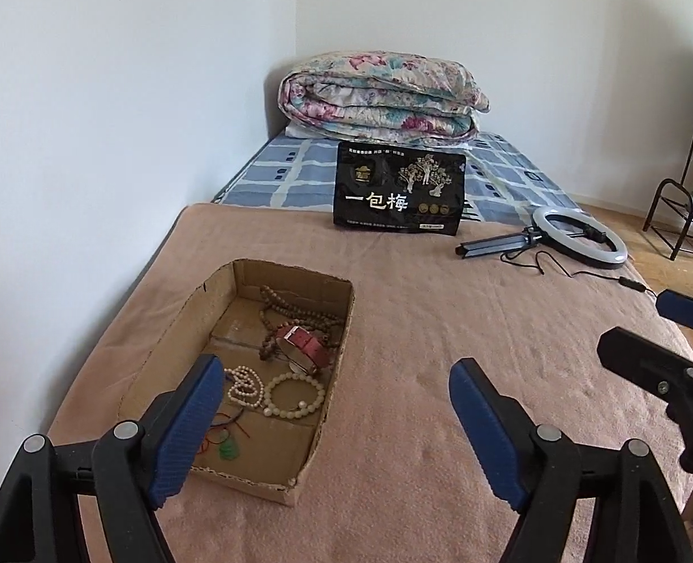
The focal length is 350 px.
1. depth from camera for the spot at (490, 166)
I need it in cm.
Close to 104cm.
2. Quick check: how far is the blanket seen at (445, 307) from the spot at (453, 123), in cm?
Straight line: 92cm.
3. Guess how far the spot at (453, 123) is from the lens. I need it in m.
1.13m from the camera.
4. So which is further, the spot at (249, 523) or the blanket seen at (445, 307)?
The blanket seen at (445, 307) is the more distant one.
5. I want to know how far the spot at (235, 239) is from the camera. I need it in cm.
Roughly 58cm.
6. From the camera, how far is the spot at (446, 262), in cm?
Looks like 56cm.
